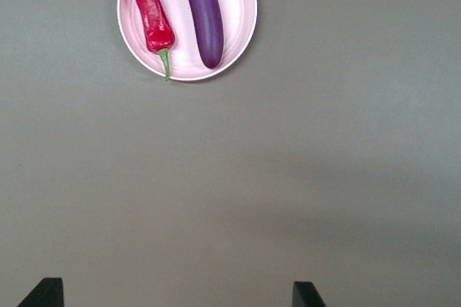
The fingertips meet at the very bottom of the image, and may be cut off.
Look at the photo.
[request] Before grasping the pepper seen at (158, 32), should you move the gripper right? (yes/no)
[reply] no
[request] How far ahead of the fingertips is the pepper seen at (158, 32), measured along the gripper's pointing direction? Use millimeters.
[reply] About 397 millimeters along the axis.
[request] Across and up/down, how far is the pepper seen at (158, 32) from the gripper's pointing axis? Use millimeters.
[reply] Shift 53 millimeters left and 202 millimeters up.
